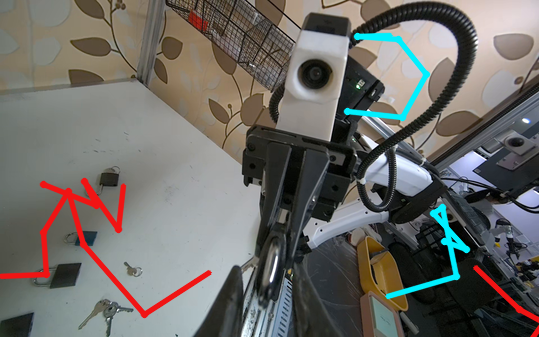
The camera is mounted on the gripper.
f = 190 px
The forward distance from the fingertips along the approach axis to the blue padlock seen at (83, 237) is 196 millimetres.
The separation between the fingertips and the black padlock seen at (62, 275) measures 404 millimetres.
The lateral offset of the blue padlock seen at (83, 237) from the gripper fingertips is 337 millimetres left.
